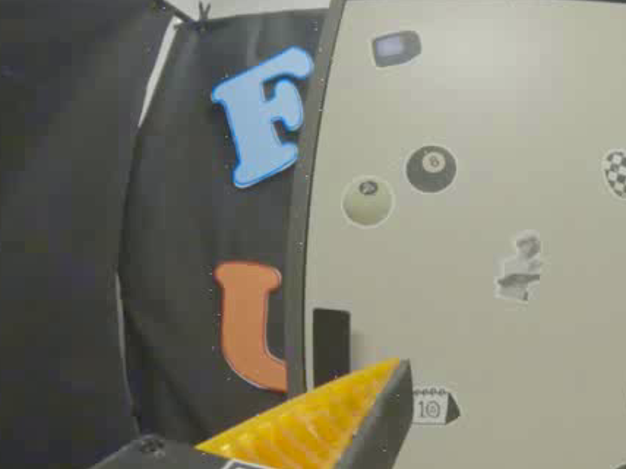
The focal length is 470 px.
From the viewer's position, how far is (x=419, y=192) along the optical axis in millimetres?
401

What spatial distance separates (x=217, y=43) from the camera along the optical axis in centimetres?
127.7

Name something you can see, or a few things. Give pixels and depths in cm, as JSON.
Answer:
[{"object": "shoe cabinet", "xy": [517, 303], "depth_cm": 35.8}]

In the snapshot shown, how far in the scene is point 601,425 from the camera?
12.52 inches

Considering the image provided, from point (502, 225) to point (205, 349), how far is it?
95.4 centimetres

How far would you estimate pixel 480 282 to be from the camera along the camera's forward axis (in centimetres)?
37.2

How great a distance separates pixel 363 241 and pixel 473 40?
24.3 cm

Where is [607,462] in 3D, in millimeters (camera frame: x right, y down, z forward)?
(226, 248, 313)

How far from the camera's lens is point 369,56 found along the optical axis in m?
0.438

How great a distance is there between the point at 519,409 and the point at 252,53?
3.879 ft

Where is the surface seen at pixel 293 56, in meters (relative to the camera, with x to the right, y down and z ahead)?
(-0.080, -0.513, 1.150)

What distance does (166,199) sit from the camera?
4.032ft

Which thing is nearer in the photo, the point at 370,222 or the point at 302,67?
the point at 370,222

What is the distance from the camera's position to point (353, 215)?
0.423m

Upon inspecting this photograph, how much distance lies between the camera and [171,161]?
124.1 cm

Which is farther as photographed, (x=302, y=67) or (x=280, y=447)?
(x=302, y=67)

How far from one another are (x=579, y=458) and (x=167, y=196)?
114.1cm

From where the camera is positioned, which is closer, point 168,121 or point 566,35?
point 566,35
